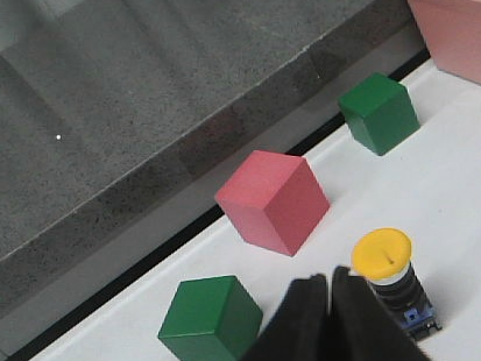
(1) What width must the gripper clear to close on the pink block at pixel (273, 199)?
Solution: About 81 mm.
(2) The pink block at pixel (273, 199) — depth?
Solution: About 440 mm.
